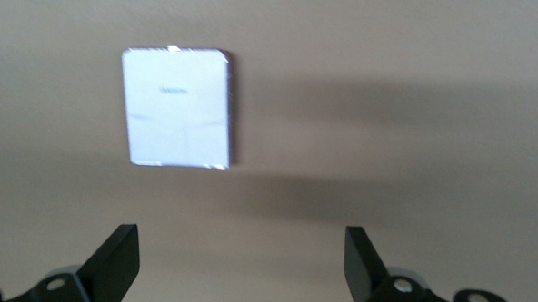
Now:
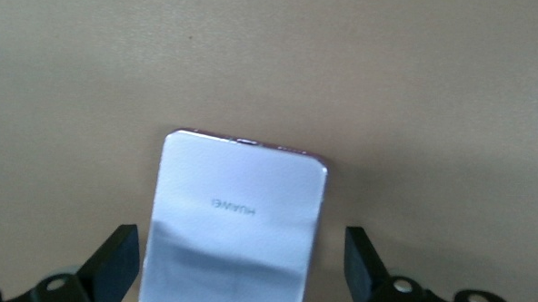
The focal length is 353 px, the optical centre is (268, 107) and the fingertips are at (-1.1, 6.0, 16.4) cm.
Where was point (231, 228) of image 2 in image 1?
[175, 105]
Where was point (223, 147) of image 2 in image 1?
[158, 54]
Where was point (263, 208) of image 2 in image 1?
[191, 88]
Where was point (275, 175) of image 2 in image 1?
[195, 66]
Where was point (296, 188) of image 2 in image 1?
[209, 72]
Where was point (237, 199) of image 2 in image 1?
[175, 86]
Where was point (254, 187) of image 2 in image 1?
[183, 76]
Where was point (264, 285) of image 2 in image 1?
[203, 135]
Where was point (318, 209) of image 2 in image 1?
[226, 83]
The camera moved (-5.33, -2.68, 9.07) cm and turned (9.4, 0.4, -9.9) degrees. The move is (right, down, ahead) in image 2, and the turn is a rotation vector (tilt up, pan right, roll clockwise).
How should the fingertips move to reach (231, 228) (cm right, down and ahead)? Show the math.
Match in image 1: (175, 105)
Lens distortion: small
Without the rotation = (175, 105) rotated by (-9.4, -0.4, 9.9) degrees = (168, 147)
Shift in y = 147 - 228 = -81 px
Pixels from centre = 147 - 107 = 40 px
Depth = (focal length × move down - pixels from centre × move ahead) / shift = (353 × (-2.68) - 40 × 9.07) / (-81) = (-946.04 - 362.8) / (-81) = -1308.84 / (-81) = 16.2 cm
Right of the camera = (x - centre x) × depth / focal length = (231 - 268) × 16.2 / 353 = -1.7 cm
Down from the camera = (y - centre y) × depth / focal length = (228 - 107) × 16.2 / 353 = 5.6 cm
Offset = (right, down, depth) - fingertips = (-1.7, 5.6, 16.2) - (-1.1, 6.0, 16.4) = (-0.6, -0.4, -0.2) cm
Would closing now pinch that exact spot? yes
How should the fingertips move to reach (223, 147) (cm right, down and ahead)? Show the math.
Match in image 1: (158, 54)
Lens distortion: small
Without the rotation = (158, 54) rotated by (-9.4, -0.4, 9.9) degrees = (163, 94)
Shift in x = 163 - 223 = -60 px
Pixels from centre = 163 - 268 = -105 px
Depth = (focal length × move right - pixels from centre × move ahead) / shift = (353 × (-5.33) - (-105) × 9.07) / (-60) = (-1881.49 - (-952.35)) / (-60) = -929.14 / (-60) = 15.5 cm
Right of the camera = (x - centre x) × depth / focal length = (223 - 268) × 15.5 / 353 = -2.0 cm
Down from the camera = (y - centre y) × depth / focal length = (147 - 107) × 15.5 / 353 = 1.8 cm
Offset = (right, down, depth) - fingertips = (-2.0, 1.8, 15.5) - (-1.1, 6.0, 16.4) = (-0.9, -4.2, -0.9) cm
Would closing now pinch that exact spot? no
